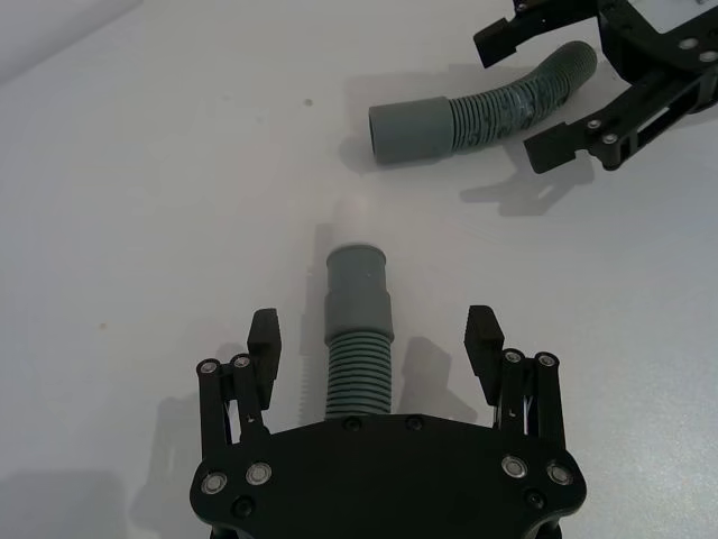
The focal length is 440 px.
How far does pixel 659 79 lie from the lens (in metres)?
0.177

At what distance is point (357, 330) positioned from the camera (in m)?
0.171

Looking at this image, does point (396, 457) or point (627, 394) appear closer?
point (396, 457)

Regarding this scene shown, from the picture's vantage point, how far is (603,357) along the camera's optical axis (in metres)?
0.191

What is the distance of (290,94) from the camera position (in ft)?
0.896

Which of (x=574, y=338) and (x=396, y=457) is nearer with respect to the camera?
(x=396, y=457)

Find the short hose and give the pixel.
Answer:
[361, 365]

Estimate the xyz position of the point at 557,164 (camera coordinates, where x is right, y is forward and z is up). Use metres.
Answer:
(0.089, 0.196, 0.048)

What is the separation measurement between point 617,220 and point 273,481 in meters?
0.214

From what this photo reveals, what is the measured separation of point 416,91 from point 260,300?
6.45 inches

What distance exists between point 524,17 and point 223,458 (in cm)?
23.0

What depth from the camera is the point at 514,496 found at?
9.7 cm

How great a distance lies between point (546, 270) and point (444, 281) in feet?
0.162

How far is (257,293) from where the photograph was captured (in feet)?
0.729

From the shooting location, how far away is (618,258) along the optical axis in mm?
216

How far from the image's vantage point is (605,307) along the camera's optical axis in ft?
0.667

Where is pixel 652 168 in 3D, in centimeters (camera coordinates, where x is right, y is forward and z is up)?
(17.0, 25.2, 5.9)

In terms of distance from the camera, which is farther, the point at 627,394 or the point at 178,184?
the point at 178,184
